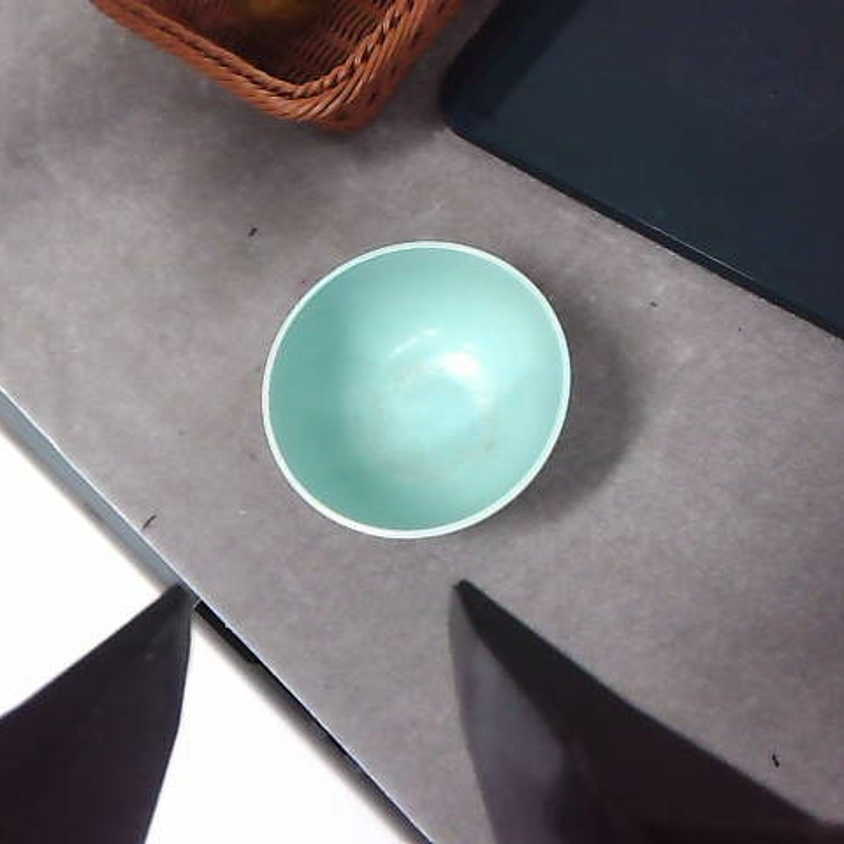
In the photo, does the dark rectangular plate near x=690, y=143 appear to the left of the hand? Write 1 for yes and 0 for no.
0
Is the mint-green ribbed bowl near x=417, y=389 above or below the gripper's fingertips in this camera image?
above
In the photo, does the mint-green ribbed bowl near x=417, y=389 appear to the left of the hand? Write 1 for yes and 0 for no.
0
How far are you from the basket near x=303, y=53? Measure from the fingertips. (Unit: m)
0.386 meters
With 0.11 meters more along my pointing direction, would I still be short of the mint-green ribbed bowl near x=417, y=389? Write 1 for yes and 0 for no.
1
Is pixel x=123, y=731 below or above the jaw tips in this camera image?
below
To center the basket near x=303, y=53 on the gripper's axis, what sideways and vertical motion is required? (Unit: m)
left: 0.007 meters, up: 0.101 meters
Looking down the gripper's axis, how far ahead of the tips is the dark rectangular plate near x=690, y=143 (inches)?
10.6 inches
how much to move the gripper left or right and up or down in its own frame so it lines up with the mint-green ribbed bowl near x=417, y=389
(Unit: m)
right: 0.046 meters, down: 0.046 meters
